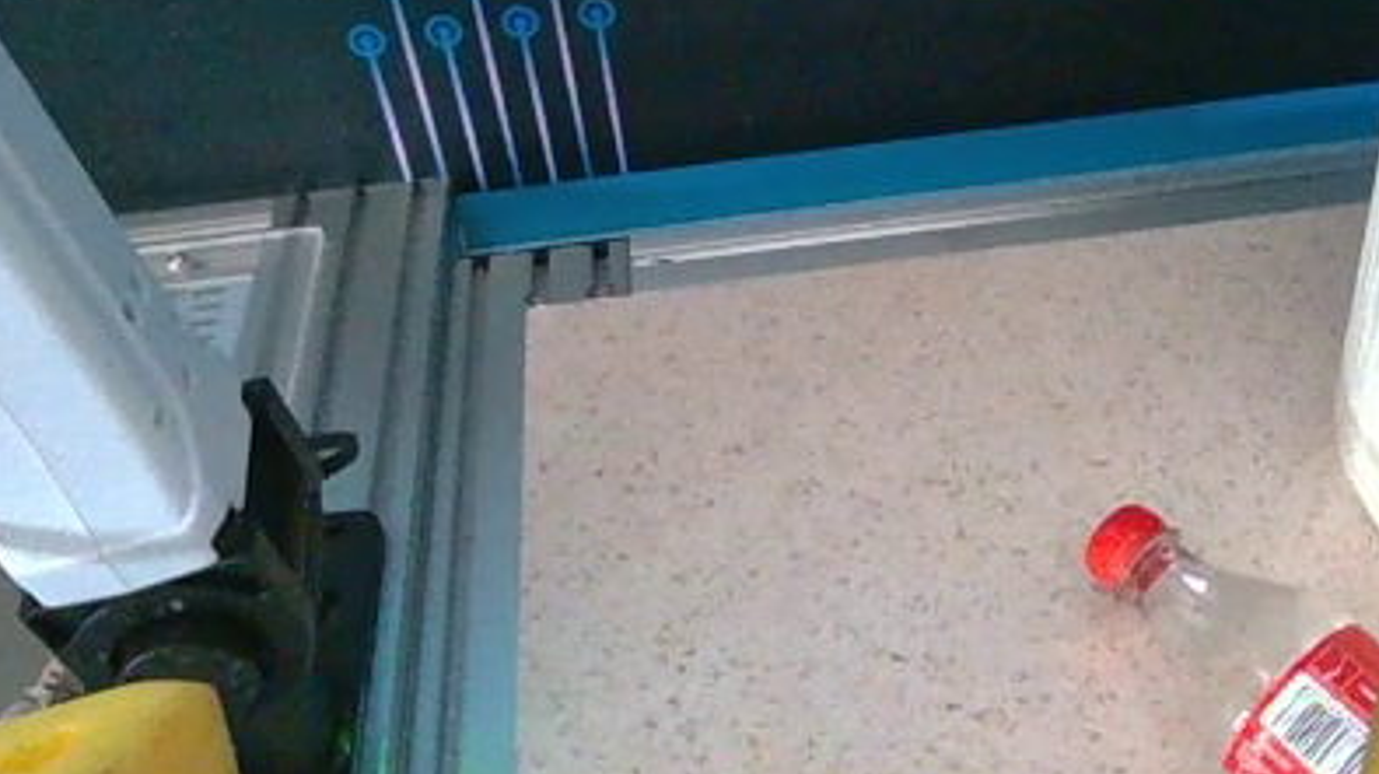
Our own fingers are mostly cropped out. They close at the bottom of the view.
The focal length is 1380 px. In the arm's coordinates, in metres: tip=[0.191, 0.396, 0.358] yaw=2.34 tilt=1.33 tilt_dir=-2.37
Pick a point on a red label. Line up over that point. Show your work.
Red label: at (1296, 754)
Going straight down, the gripper lands: below the image
Error right in the image ≈ 0.135 m
Error up in the image ≈ 0.157 m
Image right, in the arm's axes = (cos(yaw), sin(yaw)) = (cos(2.34), sin(2.34)) = (-0.696, 0.718)
Image up, in the arm's axes = (-sin(yaw), cos(yaw)) = (-0.718, -0.696)
Move = error right · image right + error up · image up = 0.135 · (-0.696, 0.718) + 0.157 · (-0.718, -0.696) = (-0.207, -0.012) m
Target = tip + move = (0.191, 0.396) + (-0.207, -0.012) = (-0.016, 0.384) m
Length of the move = √((-0.207)² + (-0.012)²) = 0.207 m
Already lined up (within 0.02 m)? 0.207 ≥ 0.02, so no
